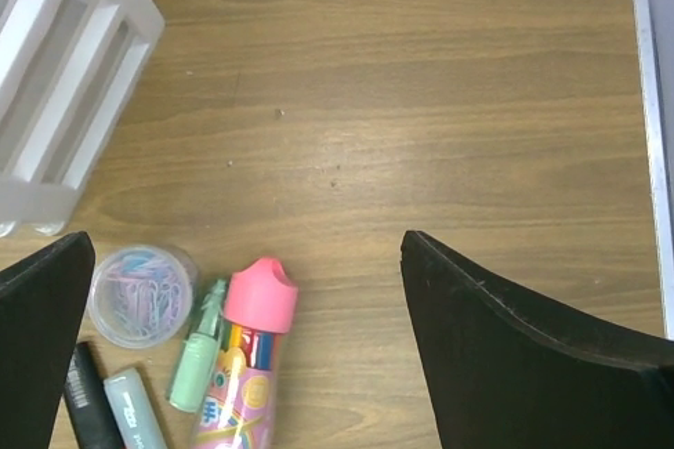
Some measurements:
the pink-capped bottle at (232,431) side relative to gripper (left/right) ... left
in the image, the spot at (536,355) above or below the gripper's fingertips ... below
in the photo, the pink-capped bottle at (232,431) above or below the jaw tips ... below
